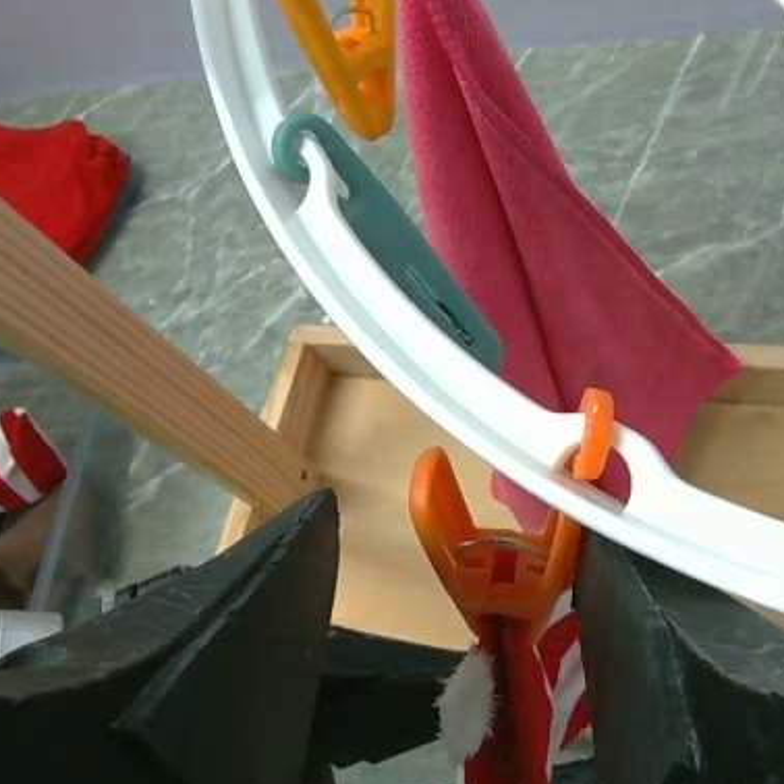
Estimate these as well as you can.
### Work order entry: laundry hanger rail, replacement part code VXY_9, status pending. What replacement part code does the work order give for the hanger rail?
VXY_9

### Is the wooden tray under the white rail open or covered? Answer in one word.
Open

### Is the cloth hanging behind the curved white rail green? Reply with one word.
No

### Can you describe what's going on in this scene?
Dark gripper fingers are near an orange clip that hangs from a curved white rail and holds a red and white striped item. A pink cloth, a teal plastic piece and a yellow-orange clip are also near the rail. Below are a shallow wooden tray and a grey-green surface with white veins, with more red fabric off to the left.

